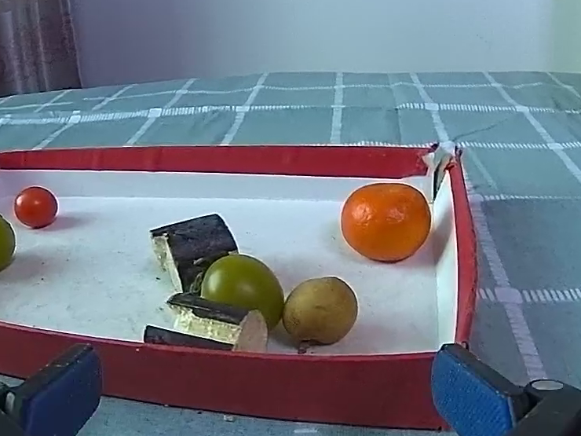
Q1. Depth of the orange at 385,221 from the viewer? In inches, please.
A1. ~11.1 in.

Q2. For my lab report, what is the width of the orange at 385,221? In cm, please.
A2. ~4.5 cm.

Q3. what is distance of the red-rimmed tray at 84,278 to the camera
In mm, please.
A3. ~298 mm.

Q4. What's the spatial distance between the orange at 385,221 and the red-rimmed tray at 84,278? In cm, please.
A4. ~15.8 cm.

